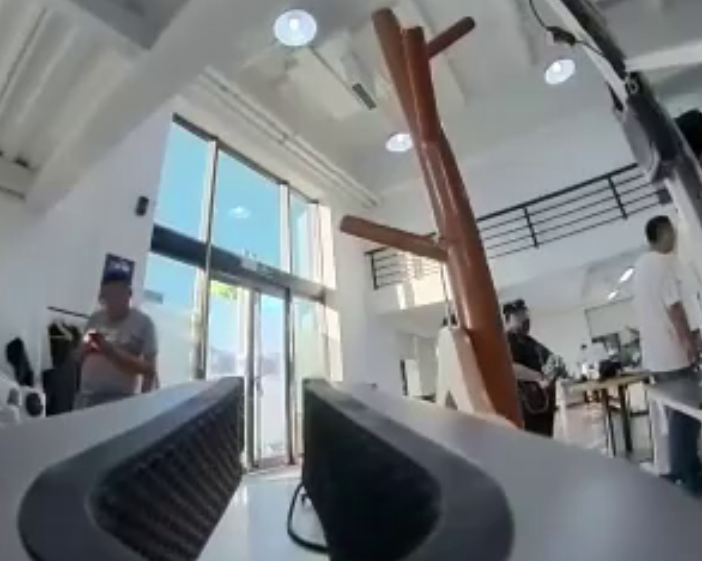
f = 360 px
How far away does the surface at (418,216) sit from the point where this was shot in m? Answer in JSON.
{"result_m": 6.68}

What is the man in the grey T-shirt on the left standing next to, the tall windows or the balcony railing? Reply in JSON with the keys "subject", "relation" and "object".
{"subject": "man in the grey T-shirt", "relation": "next to", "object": "tall windows"}

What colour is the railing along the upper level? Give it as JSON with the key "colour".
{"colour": "black"}

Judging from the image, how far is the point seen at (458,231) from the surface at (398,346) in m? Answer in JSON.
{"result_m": 7.04}

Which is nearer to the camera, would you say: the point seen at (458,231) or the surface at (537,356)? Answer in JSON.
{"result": "point seen at (458,231)"}

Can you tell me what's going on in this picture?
A low, tilted view past two dark gripper jaws shows a bright, high-ceilinged room with tall glass doors and windows, a brown branching post in the middle, and a few people standing around.

